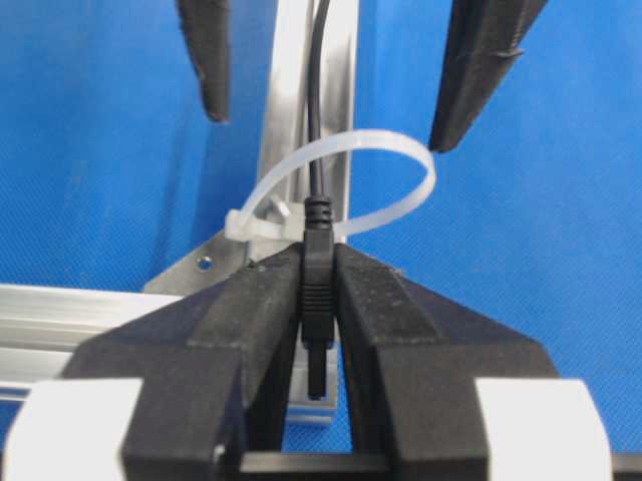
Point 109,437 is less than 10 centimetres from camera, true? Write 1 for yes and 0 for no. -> 1
